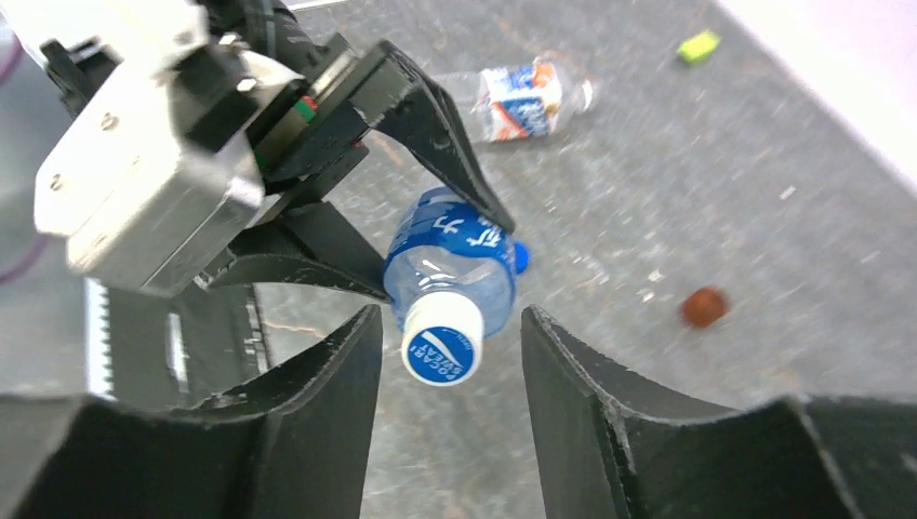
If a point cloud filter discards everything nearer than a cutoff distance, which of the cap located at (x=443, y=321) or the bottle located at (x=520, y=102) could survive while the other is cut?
the bottle
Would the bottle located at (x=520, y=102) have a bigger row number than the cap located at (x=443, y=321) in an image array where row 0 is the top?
no
